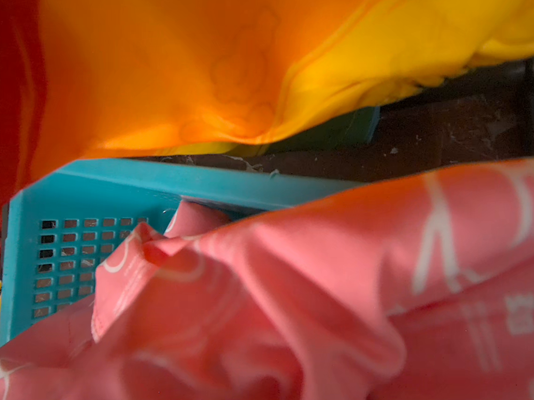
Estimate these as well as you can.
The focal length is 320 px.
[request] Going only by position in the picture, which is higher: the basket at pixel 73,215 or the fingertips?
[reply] In the picture, the basket at pixel 73,215 appears higher than the fingertips.
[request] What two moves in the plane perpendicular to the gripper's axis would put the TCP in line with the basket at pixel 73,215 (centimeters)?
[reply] The sideways and vertical offset from the gripper's axis to the basket at pixel 73,215 is 19.3 cm to the left and 5.0 cm down.
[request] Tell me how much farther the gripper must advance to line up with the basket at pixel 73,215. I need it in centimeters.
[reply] 15.4 cm in the pointing direction.
